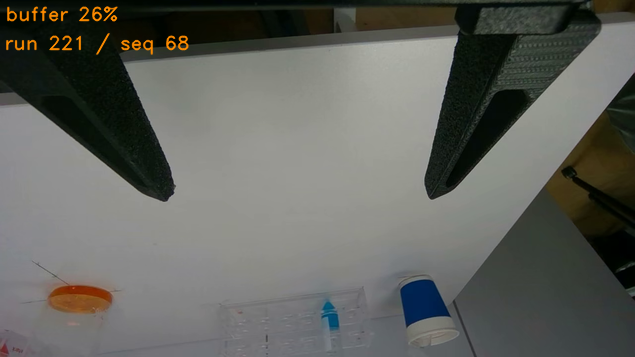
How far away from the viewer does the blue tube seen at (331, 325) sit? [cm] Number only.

50.5

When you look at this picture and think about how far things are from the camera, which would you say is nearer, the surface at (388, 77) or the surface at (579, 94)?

surface at (388, 77)

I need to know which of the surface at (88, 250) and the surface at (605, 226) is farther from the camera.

surface at (605, 226)

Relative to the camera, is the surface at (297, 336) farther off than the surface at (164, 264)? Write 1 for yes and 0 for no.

1

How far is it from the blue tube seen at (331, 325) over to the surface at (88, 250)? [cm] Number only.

34.9

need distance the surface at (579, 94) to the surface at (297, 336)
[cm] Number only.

58.0

